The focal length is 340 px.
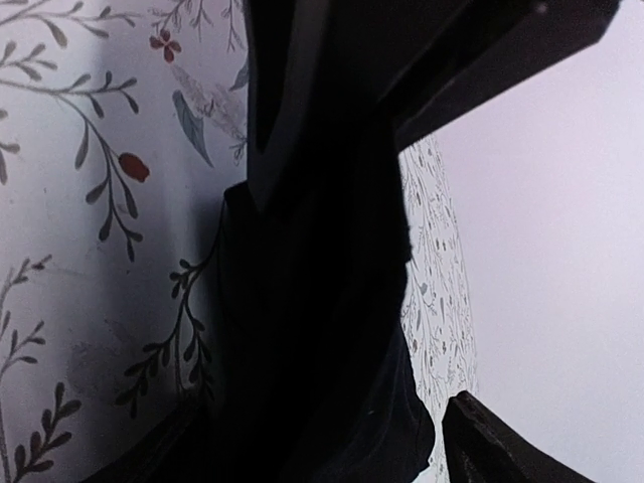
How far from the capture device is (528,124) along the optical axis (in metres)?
0.485

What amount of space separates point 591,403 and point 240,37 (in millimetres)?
738

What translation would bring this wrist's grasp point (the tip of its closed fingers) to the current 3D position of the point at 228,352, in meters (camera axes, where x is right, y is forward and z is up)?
(-0.035, 0.019, 0.013)

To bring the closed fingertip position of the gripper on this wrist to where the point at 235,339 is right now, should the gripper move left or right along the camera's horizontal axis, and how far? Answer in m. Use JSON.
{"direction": "left", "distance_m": 0.033}

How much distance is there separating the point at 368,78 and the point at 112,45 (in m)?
0.099

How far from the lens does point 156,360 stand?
3.47 inches

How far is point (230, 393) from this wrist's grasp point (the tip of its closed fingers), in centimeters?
3.5

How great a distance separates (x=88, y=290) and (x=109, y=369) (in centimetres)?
2.2

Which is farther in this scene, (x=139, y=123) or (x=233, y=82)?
(x=233, y=82)

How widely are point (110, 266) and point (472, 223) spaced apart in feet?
1.869

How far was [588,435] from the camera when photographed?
0.450m

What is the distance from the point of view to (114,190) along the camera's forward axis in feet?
0.283

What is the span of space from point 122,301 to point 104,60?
0.076m

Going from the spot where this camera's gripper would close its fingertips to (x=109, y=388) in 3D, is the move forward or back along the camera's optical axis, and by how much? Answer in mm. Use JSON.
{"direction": "back", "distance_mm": 20}

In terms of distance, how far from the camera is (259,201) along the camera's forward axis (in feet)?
0.263

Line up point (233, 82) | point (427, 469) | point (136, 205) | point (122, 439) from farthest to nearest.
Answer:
1. point (427, 469)
2. point (233, 82)
3. point (136, 205)
4. point (122, 439)

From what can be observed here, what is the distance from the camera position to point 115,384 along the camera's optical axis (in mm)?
75

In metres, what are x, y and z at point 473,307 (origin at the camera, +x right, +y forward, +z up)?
(0.266, 0.563, -0.122)

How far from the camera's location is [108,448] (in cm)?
6.7

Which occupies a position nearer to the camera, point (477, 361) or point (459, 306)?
point (459, 306)

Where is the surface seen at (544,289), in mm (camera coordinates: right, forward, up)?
(376, 497, -86)

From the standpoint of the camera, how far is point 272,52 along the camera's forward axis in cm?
6.4

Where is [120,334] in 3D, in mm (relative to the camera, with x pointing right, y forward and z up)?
(-56, 80, -26)

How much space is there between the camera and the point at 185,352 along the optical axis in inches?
3.83

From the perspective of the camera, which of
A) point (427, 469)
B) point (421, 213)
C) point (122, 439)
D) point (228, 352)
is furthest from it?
point (421, 213)

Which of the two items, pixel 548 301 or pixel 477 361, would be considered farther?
pixel 477 361

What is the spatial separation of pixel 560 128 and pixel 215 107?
56.5 centimetres
